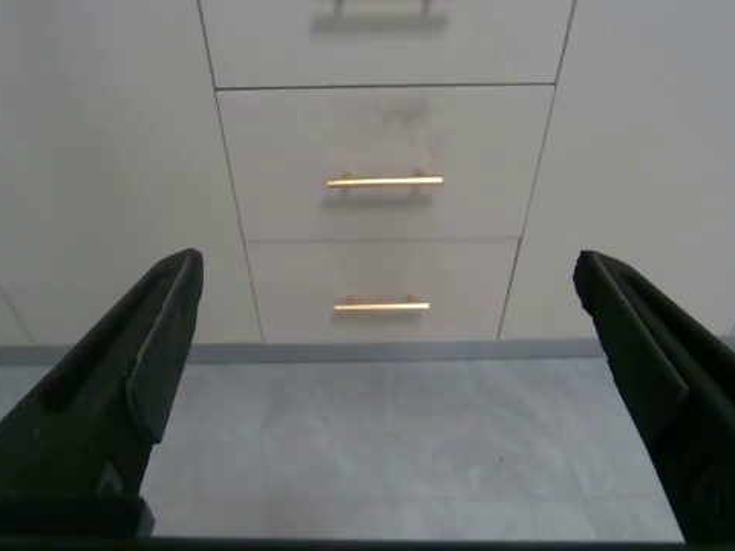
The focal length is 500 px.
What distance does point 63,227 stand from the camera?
750 mm

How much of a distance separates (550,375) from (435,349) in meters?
0.219

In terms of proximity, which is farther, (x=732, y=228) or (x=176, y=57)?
(x=732, y=228)

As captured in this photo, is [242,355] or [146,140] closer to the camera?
[146,140]

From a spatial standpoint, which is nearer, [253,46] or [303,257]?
[253,46]

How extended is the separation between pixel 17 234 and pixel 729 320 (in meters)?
1.270

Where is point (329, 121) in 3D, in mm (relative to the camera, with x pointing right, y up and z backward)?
(-50, 202, -650)

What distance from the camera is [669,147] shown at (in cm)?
70.8

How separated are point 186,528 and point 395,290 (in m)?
0.490

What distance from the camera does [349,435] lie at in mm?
833

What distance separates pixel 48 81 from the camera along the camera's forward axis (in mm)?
598

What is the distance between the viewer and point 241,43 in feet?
1.879

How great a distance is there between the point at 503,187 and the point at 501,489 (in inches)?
18.14

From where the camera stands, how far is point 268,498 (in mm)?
745

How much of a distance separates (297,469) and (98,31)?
25.90 inches

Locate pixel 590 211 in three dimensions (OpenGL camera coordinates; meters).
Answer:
(0.344, 0.099, -0.776)

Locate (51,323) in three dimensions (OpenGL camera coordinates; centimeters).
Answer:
(-58.5, -8.9, -90.1)

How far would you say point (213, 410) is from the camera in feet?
2.837

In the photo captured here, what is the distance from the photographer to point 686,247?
0.833m

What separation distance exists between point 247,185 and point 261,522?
0.487 m

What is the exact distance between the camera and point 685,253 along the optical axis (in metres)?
0.843
